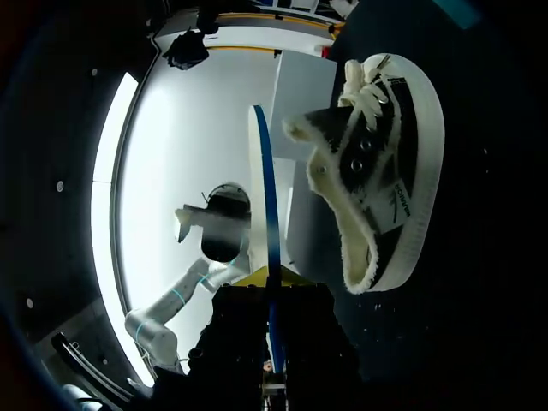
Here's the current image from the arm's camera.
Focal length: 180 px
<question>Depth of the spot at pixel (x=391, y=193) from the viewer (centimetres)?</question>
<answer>11.3 centimetres</answer>
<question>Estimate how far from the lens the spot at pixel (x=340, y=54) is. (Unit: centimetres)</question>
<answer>31.0 centimetres</answer>
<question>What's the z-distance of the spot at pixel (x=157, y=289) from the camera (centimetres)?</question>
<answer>162.7 centimetres</answer>
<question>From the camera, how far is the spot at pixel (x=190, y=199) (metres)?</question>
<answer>1.546 metres</answer>
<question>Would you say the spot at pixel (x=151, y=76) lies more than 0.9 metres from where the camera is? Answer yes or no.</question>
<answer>yes</answer>
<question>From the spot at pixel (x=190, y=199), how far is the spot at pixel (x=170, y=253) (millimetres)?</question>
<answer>632 millimetres</answer>
